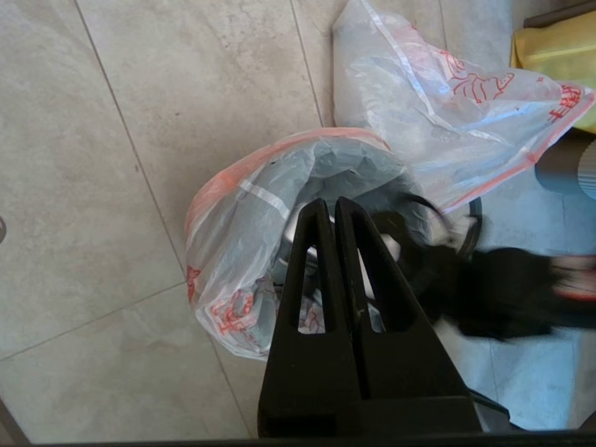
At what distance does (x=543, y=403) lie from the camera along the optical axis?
116.0 cm

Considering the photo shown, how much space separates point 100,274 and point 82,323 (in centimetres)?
7.9

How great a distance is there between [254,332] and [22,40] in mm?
494

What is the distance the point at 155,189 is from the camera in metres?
0.63

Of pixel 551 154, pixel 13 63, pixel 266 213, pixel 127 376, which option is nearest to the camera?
pixel 266 213

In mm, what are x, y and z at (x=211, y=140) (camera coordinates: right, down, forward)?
(-137, -131, 646)

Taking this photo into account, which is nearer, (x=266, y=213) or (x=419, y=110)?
(x=266, y=213)

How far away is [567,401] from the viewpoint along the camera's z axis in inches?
47.59

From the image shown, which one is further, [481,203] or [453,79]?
[481,203]

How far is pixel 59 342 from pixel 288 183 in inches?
18.33

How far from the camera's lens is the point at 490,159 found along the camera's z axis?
0.65 m

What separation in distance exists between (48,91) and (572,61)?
85.3 cm

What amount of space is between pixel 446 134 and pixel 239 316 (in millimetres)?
471

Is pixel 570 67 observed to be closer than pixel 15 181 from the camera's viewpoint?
No

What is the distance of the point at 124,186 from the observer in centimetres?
61.0

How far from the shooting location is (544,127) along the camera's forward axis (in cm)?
59.6

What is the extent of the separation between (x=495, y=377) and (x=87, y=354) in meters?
0.97

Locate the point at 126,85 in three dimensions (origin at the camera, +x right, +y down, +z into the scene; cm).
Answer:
(-24.8, -20.0, 59.2)

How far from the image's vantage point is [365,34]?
63.1 centimetres

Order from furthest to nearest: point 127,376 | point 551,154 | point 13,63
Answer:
point 551,154, point 127,376, point 13,63

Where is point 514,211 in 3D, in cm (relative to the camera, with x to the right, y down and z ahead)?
(47.7, -2.7, 89.1)

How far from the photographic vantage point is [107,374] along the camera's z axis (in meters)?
0.64

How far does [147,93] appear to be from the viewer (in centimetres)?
60.3
